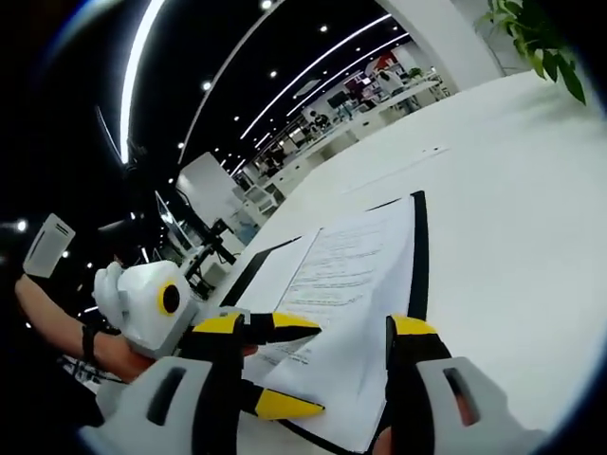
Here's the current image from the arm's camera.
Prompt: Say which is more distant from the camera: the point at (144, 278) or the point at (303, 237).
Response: point at (303, 237)

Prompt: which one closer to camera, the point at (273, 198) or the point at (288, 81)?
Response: point at (273, 198)

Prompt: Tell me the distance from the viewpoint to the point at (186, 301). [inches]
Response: 5.5

